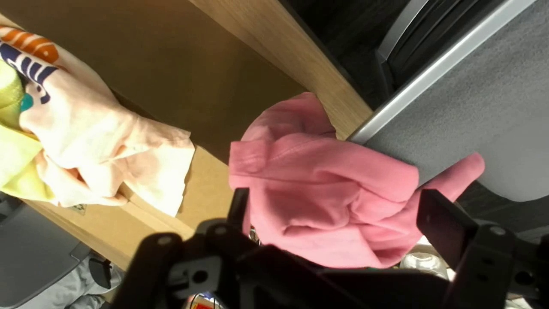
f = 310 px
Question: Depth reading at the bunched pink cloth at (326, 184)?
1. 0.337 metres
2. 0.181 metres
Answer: 2.

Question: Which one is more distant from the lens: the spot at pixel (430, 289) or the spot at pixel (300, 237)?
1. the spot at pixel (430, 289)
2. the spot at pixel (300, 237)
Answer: 2.

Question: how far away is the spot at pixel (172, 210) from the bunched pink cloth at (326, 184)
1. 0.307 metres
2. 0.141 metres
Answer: 1.

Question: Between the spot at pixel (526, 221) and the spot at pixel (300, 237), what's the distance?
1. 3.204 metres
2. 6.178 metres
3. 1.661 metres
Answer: 3.

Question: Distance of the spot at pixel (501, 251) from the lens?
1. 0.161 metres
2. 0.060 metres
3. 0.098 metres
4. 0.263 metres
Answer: 3.

